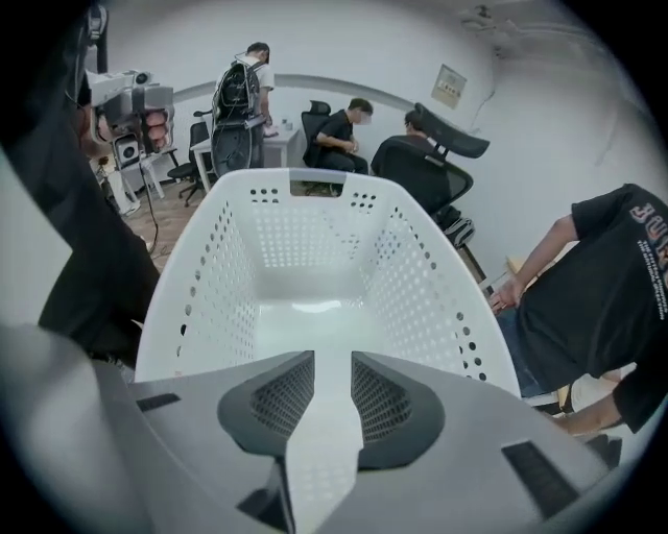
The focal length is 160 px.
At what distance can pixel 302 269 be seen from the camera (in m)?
0.318

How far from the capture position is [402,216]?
22.6 cm

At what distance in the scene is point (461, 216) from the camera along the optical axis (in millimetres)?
2021

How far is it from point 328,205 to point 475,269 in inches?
103.43

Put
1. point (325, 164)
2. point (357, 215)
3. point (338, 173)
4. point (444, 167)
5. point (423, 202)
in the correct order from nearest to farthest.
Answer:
point (338, 173) → point (357, 215) → point (444, 167) → point (423, 202) → point (325, 164)

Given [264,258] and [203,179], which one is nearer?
[264,258]

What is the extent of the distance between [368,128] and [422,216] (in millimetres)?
2430

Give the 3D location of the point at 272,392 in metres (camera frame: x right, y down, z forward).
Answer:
(-0.029, 0.061, 0.068)

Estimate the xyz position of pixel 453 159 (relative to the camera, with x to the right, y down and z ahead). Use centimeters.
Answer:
(211.9, -198.3, 197.5)

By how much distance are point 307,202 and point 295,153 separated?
8.011 ft

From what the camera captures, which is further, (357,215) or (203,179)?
(203,179)

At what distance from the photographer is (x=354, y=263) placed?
0.328 meters

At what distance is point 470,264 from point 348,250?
2.530 metres

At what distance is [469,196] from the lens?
1841 mm

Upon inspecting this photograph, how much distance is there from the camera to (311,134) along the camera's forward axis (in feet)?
4.613

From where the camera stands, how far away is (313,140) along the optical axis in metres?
1.413

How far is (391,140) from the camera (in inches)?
24.35
